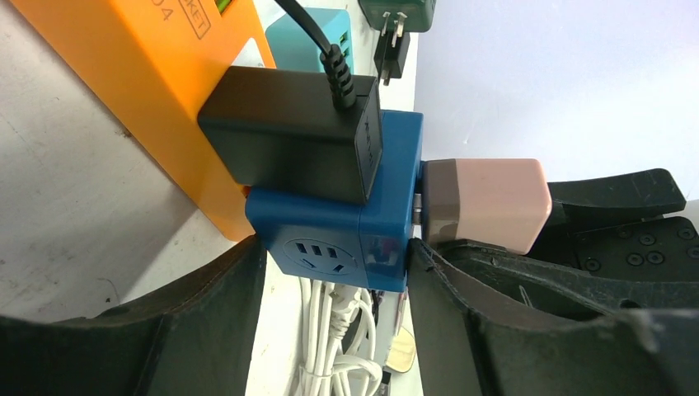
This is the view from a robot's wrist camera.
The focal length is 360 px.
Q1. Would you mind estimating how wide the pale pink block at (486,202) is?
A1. Around 45mm across.

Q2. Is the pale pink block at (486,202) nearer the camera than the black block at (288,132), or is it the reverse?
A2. It's the black block.

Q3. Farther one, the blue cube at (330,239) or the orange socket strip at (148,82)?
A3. The blue cube is farther.

